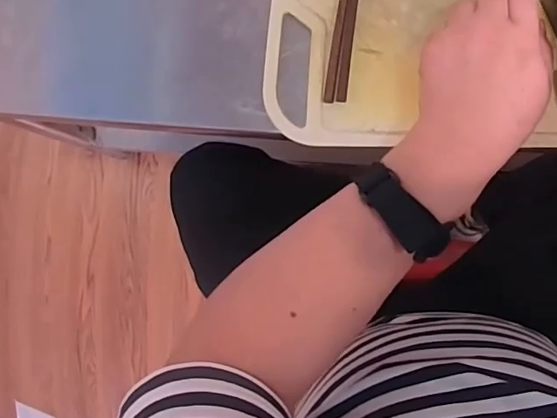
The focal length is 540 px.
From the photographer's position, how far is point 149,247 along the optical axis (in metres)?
1.26

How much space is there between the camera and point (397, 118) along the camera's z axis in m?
0.38

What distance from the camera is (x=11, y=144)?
1.37 metres

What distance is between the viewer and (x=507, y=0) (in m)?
0.33

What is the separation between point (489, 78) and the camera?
0.32 m

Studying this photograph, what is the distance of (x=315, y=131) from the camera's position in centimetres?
39.6

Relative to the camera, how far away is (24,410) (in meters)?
1.32
